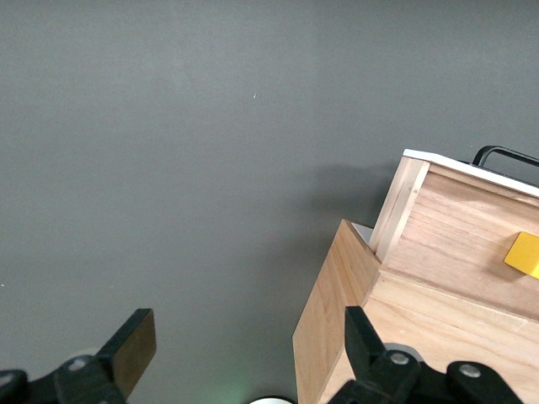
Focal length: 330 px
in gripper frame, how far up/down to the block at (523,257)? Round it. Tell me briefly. You'd move 3 centimetres down.
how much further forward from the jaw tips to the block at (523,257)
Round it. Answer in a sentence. In the pointing direction, the distance still to close between the jaws and the block at (523,257) is 26 centimetres.
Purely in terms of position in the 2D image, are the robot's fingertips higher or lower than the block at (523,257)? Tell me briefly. In the 2D image, the robot's fingertips appear lower than the block at (523,257).
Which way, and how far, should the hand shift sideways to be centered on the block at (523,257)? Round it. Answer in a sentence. Seen from the wrist camera, the block at (523,257) is offset from the fingertips by 34 centimetres to the right.
